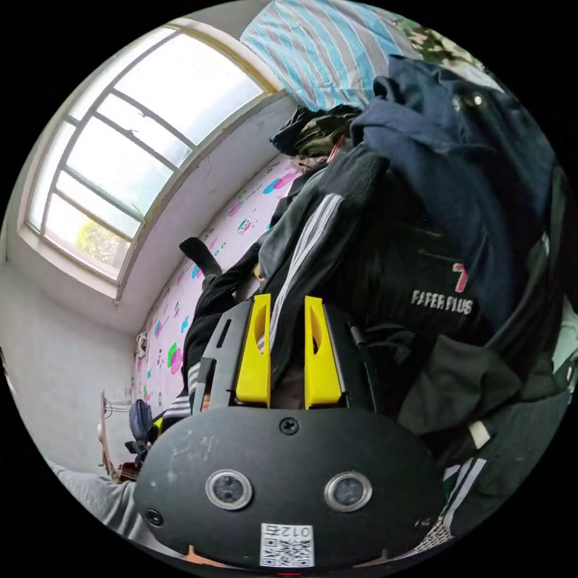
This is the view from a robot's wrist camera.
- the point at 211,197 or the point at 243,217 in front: The point at 243,217
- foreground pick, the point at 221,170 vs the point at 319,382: The point at 319,382
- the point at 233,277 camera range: 59 cm
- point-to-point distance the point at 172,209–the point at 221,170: 53 cm
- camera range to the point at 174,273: 140 cm
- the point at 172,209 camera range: 112 cm
